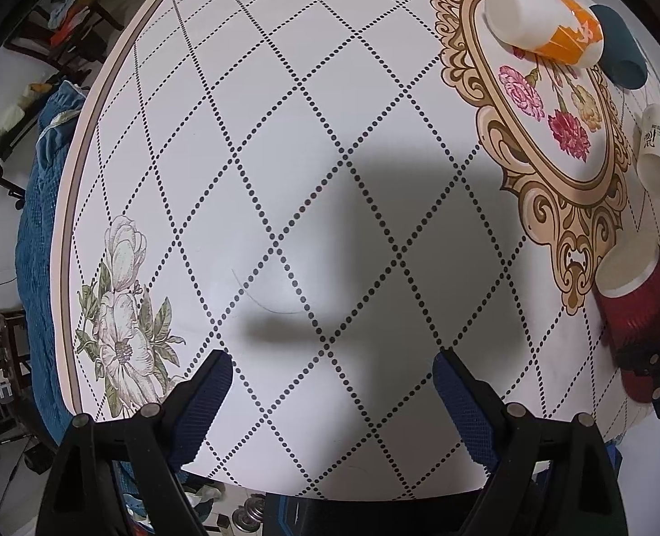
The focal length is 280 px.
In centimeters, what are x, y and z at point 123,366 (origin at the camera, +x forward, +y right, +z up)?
(16.4, -16.4, -7.6)

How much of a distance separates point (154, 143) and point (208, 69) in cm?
7.1

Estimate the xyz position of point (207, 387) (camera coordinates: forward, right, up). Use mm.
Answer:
(84, -43, -42)

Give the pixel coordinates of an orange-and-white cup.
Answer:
(542,21)

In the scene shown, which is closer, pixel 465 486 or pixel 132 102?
pixel 465 486

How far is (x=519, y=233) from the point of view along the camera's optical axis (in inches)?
5.65

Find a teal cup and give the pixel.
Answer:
[624,49]

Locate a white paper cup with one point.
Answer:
(652,148)

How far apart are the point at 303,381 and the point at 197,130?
17.9 cm

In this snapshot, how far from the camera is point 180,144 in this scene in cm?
16.0

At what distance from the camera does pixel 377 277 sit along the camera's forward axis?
5.92 inches

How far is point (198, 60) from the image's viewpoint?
0.524 ft

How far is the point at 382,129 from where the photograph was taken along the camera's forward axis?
5.90 inches

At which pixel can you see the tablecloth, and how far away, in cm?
(284, 148), 15.4 cm

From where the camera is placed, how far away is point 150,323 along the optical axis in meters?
0.160

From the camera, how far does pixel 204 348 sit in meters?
0.158

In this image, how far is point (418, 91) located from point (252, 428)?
247 mm

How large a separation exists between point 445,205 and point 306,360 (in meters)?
0.120

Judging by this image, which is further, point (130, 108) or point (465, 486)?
point (130, 108)

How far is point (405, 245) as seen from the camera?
149 mm
